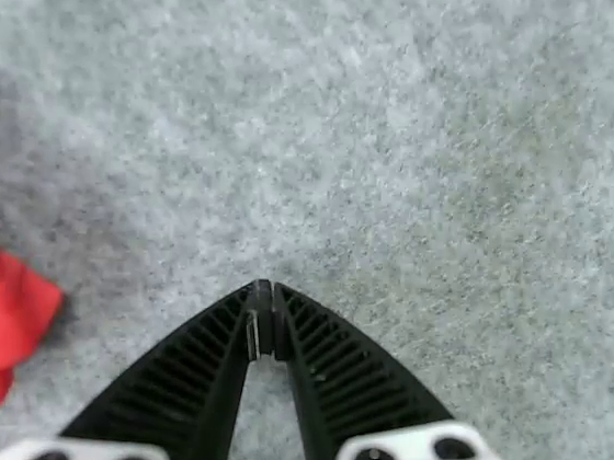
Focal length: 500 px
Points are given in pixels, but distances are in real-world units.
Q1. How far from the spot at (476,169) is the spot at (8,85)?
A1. about 5.7 inches

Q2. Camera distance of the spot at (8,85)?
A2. about 5.3 inches

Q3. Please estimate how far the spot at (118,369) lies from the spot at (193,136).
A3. about 3.1 inches

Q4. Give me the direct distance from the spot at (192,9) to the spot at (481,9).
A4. about 3.6 inches

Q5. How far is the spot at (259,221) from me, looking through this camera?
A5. about 6.2 inches

